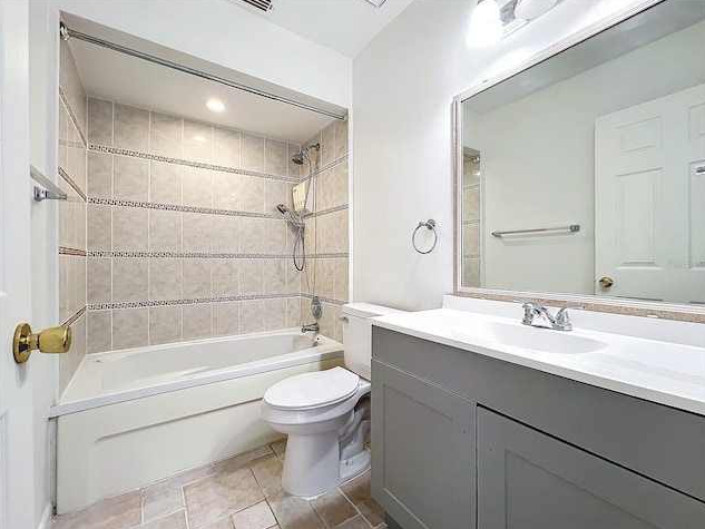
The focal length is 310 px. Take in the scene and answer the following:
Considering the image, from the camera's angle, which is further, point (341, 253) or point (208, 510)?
point (341, 253)

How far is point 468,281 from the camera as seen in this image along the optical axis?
144 centimetres

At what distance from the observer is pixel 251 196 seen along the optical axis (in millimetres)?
2639

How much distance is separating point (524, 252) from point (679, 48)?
0.73 meters

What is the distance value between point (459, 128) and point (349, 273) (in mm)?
1170

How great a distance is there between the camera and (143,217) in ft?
7.26

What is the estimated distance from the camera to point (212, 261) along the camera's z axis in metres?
2.47

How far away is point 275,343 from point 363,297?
986mm

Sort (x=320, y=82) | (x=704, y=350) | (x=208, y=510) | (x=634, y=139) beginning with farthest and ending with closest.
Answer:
(x=320, y=82)
(x=208, y=510)
(x=634, y=139)
(x=704, y=350)

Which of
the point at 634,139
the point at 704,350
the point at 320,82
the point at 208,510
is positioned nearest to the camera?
the point at 704,350

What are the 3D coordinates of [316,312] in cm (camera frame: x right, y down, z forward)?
(-30, 40, 260)

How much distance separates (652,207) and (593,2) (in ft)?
2.39

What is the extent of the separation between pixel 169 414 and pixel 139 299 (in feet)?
3.28

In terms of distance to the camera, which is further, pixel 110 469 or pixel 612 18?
pixel 110 469

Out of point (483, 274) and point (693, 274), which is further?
point (483, 274)

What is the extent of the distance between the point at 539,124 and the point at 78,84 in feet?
8.01

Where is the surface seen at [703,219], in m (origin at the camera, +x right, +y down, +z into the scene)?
(0.96, -0.12, 0.85)

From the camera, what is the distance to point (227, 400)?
68.0 inches

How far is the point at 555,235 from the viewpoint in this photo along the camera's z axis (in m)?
1.18

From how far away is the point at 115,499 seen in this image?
1.43 metres

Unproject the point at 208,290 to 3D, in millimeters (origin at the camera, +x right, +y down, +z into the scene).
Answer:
(-1130, 202, 2454)

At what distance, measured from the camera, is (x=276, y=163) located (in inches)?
109

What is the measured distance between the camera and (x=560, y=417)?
70 centimetres
